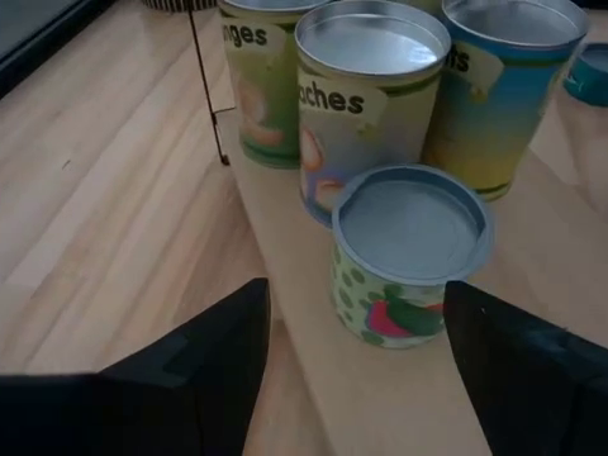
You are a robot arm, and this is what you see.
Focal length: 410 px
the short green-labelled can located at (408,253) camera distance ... 16.3 cm
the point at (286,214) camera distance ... 24.4 cm
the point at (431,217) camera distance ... 17.5 cm
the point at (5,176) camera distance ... 33.2 cm
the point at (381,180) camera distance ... 18.6 cm
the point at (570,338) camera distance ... 7.0 cm
